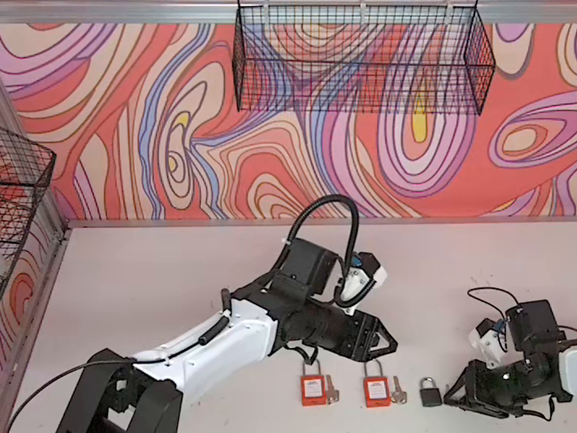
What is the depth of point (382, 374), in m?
1.000
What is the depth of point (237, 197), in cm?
123.5
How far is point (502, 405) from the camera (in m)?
0.873
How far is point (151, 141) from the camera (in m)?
1.131
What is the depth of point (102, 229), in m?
1.268
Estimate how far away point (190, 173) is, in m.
1.189
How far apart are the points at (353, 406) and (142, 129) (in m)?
0.639
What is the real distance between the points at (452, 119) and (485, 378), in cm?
50.4
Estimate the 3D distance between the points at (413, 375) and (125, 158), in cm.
68.6
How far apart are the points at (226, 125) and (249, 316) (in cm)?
57.4
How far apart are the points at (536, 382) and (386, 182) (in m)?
0.579
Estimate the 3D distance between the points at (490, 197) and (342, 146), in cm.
34.8
